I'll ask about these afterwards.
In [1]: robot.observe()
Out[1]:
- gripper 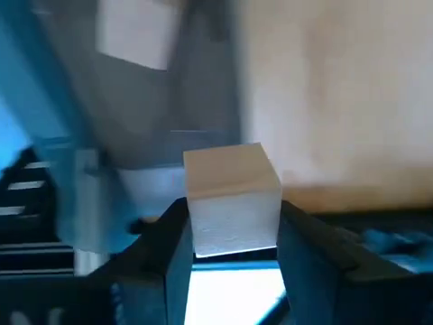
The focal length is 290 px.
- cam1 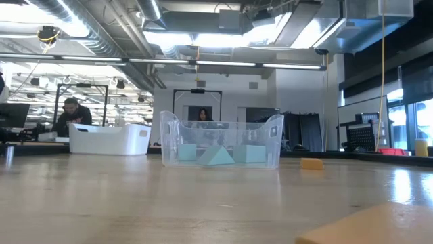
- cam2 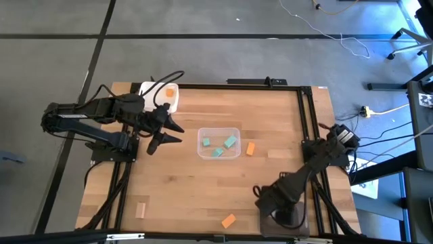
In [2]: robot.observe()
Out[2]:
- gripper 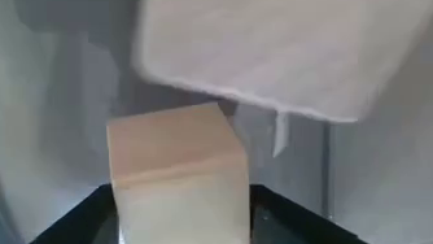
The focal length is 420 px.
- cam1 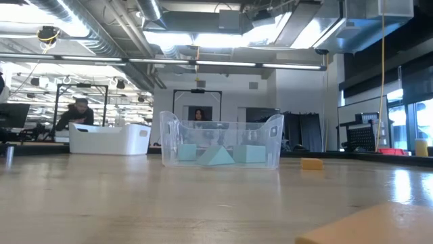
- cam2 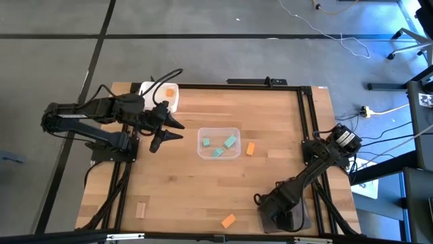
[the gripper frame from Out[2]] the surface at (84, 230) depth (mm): 72
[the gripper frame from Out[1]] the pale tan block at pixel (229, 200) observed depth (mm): 92
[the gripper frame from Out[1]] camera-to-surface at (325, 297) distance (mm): 70
